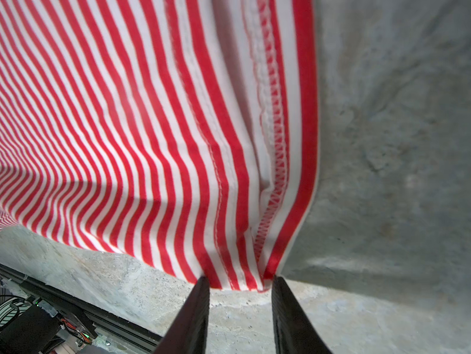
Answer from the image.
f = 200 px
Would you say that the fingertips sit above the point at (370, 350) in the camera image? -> Yes.
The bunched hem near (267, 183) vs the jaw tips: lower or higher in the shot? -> Higher.
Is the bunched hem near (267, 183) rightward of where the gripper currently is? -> Yes.
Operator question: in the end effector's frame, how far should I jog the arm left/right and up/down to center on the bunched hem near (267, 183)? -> 12 millimeters to the right; 50 millimeters up.
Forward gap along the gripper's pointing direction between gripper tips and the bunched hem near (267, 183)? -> 5 millimeters.
